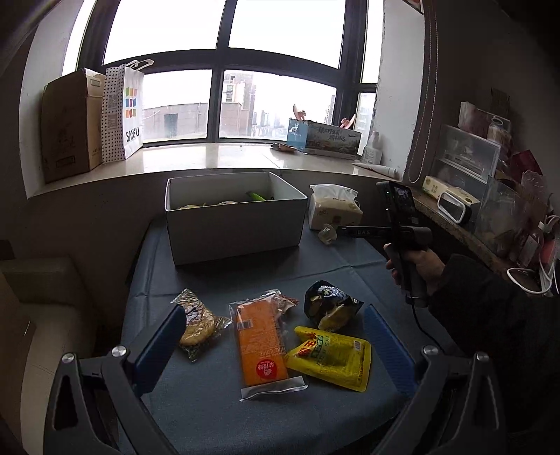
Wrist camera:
the cookie pack at (198, 324) distance to camera ... 28 cm.
the blue table at (217, 413) vs the orange pack at (261, 345) nearer ... The blue table.
the white box at (235, 224) depth (from camera) ... 41 cm.
straight-line distance the dark chip bag at (329, 305) to the orange pack at (261, 345) ... 12 cm.
